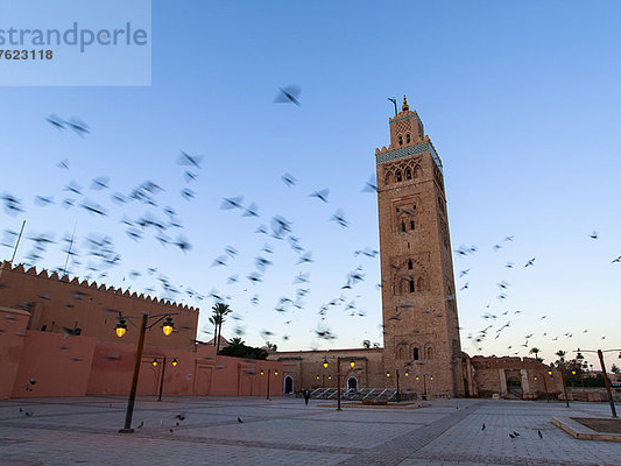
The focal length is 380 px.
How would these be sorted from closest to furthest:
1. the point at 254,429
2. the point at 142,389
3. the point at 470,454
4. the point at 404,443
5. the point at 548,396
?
the point at 470,454
the point at 404,443
the point at 254,429
the point at 142,389
the point at 548,396

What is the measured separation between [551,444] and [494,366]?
35547 mm

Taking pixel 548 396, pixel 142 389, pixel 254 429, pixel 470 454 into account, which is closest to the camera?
pixel 470 454

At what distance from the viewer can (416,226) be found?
44.9m

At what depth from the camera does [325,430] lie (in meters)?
11.3

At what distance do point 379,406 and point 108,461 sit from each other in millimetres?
20057

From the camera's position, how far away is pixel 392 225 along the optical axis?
1822 inches

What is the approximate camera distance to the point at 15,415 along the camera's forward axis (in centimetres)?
1238

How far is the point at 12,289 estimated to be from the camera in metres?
28.6

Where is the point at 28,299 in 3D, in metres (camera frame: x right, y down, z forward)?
(-21.29, 5.08, 29.44)

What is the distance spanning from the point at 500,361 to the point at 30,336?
41478mm

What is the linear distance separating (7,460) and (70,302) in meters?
30.9

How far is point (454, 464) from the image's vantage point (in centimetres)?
666

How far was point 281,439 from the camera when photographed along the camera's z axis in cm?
932

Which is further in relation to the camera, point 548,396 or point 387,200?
point 387,200

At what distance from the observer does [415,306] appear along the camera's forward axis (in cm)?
4152

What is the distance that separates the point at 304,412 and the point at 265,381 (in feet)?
79.8

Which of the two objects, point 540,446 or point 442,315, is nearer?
point 540,446

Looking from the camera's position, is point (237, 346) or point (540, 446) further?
point (237, 346)

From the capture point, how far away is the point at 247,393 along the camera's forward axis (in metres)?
37.7

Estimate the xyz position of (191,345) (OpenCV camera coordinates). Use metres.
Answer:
(-13.80, 13.16, 44.66)

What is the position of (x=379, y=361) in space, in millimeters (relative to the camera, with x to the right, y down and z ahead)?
(8066, 14951, 43424)

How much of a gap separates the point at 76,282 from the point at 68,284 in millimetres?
805
